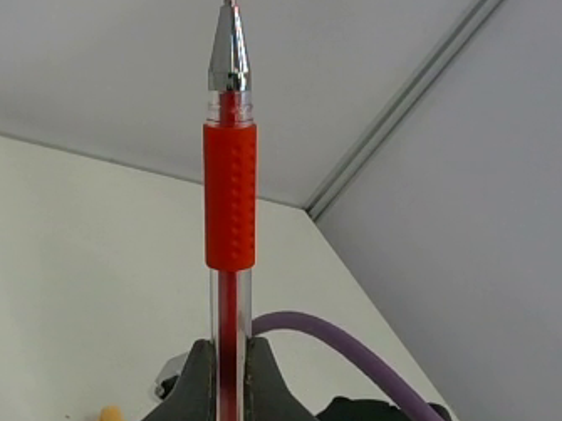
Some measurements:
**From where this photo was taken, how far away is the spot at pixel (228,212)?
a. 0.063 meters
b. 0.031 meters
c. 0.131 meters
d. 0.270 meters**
c.

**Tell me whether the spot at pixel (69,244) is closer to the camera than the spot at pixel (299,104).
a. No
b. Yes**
b.

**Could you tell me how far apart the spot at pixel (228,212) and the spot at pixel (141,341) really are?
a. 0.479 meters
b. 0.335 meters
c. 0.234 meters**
a.

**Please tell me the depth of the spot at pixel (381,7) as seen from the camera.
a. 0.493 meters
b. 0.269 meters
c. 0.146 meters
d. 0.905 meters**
d.

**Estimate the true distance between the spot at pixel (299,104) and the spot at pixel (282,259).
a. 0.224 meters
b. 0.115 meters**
a.

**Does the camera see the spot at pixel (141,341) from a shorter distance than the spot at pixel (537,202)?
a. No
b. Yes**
b.

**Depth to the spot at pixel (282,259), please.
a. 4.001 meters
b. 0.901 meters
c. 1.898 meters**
b.

